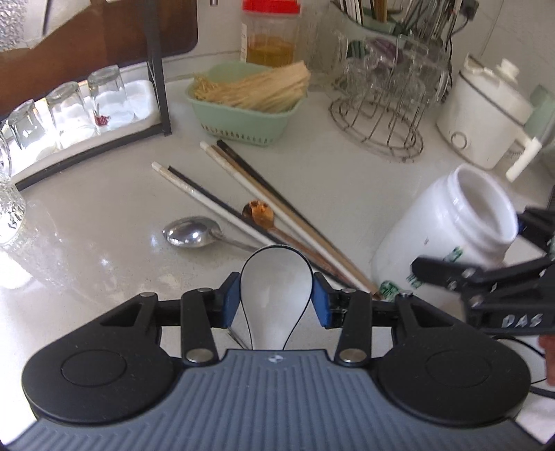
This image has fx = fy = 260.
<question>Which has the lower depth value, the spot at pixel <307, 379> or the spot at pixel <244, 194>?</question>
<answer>The spot at pixel <307, 379>.</answer>
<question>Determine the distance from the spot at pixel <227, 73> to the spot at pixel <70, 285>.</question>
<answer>Approx. 0.33 m.</answer>
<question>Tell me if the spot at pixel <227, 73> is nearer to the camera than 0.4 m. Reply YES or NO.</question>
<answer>YES.</answer>
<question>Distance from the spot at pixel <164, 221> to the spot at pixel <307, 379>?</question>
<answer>Approx. 0.22 m.</answer>
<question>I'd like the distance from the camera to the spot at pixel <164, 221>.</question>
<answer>Approx. 0.24 m.</answer>
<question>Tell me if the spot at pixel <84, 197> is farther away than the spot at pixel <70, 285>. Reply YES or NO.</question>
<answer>YES.</answer>
